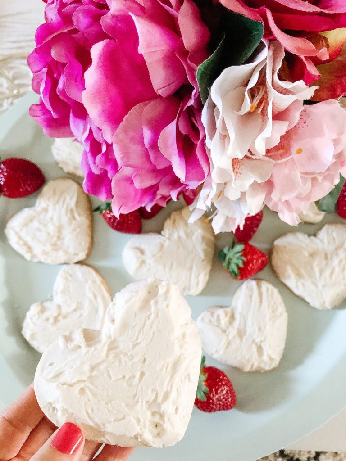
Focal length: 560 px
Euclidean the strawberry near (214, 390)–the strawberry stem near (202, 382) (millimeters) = 10
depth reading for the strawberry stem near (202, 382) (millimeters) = 370
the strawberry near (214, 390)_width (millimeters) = 25
